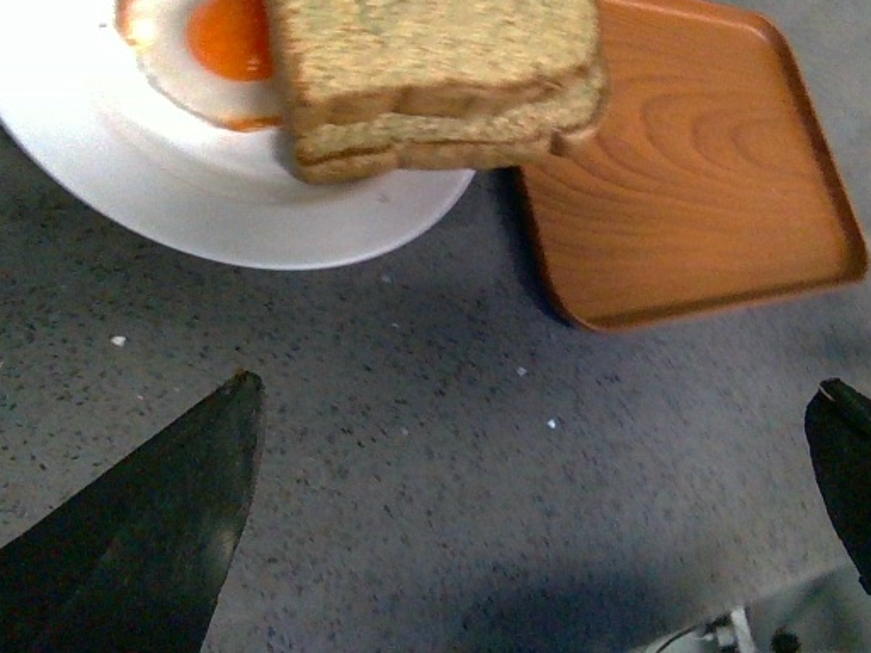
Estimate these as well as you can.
Input: Would translating the gripper in the image's +x direction increase its horizontal distance from the fried egg? Write 1 for yes and 0 for no.
Output: 1
Input: Keeping the plate near (48, 92) where it is, which way must the fried egg be moved to reach it, right or left?
Output: left
Input: Suppose the gripper extends 8 centimetres forward. Do the fingertips end up beyond the point level with the plate near (48, 92)? Write 1 for yes and 0 for no.
Output: 0
Input: Quick question: up or down in the image to get the gripper closer to the fried egg?
Output: up
